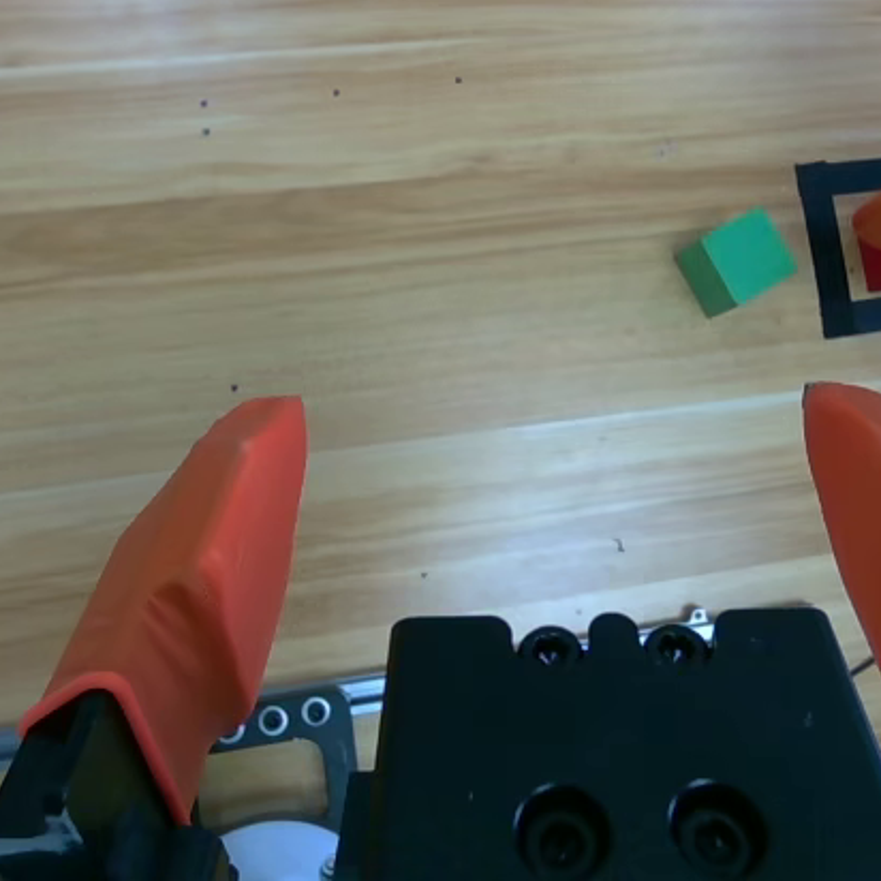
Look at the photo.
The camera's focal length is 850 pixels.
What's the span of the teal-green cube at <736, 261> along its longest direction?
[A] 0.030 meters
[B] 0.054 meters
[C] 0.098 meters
[B] 0.054 meters

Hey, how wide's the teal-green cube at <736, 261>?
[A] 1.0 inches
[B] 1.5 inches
[B] 1.5 inches

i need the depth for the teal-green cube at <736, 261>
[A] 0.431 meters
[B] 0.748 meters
[A] 0.431 meters

